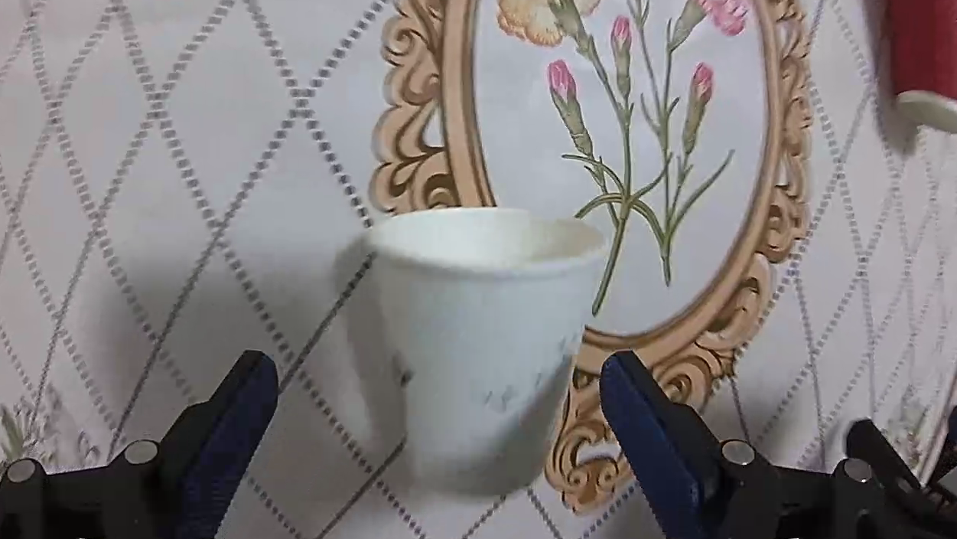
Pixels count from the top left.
### Give me the width of the white paper cup near 486,294, please. In mm, please.
Around 55 millimetres

### Estimate depth: the white paper cup near 486,294. In mm, please.
Around 111 millimetres

